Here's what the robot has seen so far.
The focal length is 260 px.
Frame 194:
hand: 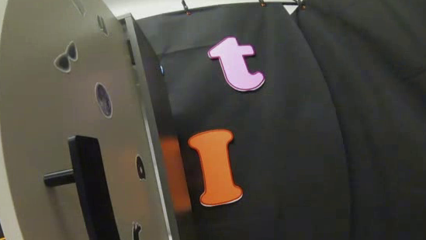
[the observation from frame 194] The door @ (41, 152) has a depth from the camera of 0.13 m.
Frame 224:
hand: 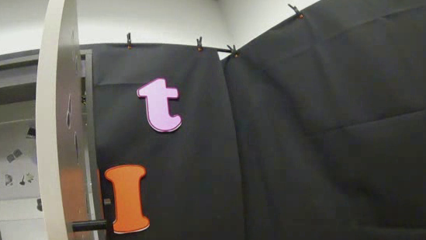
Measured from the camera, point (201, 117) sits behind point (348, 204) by 0.30 m.
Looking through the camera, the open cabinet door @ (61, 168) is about 0.13 m away.
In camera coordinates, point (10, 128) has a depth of 0.56 m.
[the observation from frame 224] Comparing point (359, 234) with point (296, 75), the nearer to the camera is point (359, 234).
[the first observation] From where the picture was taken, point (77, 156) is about 0.12 m away.
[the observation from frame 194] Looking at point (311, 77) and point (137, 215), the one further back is point (311, 77).
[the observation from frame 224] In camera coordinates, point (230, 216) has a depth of 0.91 m.
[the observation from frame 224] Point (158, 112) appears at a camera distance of 0.86 m.
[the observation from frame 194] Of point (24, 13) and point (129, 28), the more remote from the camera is point (129, 28).
